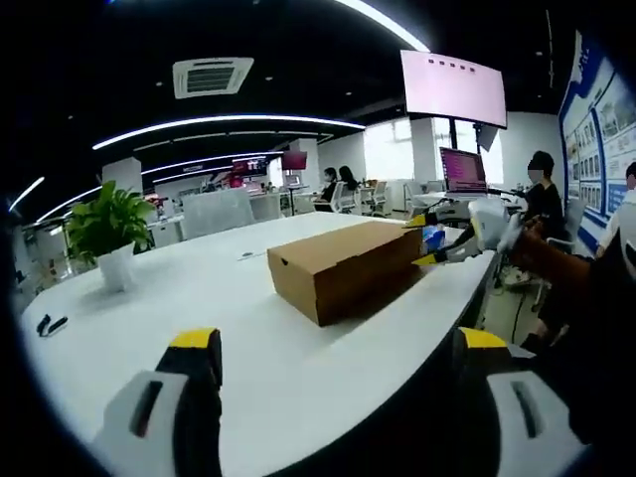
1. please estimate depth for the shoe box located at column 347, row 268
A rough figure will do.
~31 centimeters
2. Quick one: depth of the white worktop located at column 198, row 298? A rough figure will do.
~36 centimeters
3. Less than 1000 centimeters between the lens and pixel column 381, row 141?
yes
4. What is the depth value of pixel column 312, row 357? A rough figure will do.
~23 centimeters
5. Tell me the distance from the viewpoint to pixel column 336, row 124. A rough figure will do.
~481 centimeters
